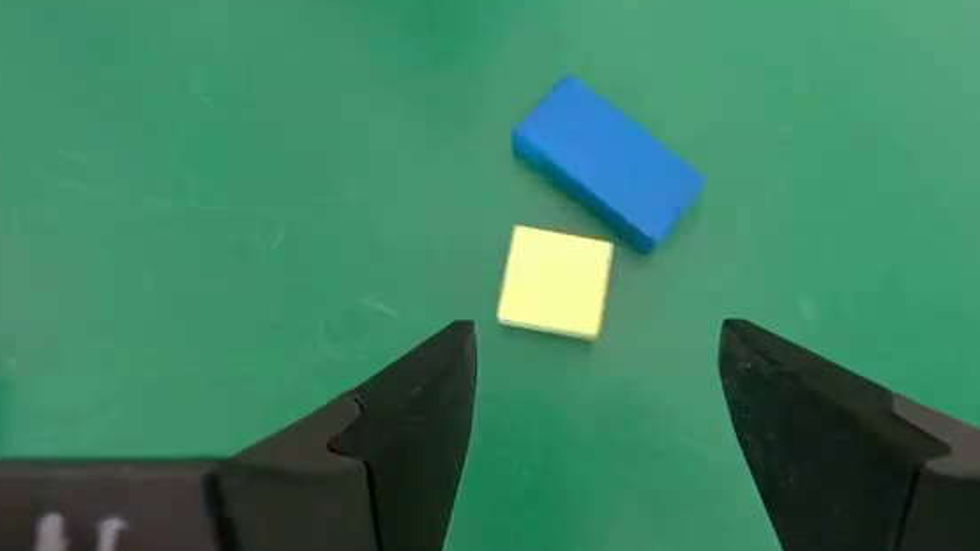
[request] In image coordinates where y increases downward, which object has the bigger y value: the blue block at x=604, y=161 or the yellow block at x=557, y=283?
[reply] the yellow block
[request] If objects were handed over in order from the top of the image to the bottom, which of the blue block at x=604, y=161 or the yellow block at x=557, y=283 would be handed over last?
[reply] the yellow block
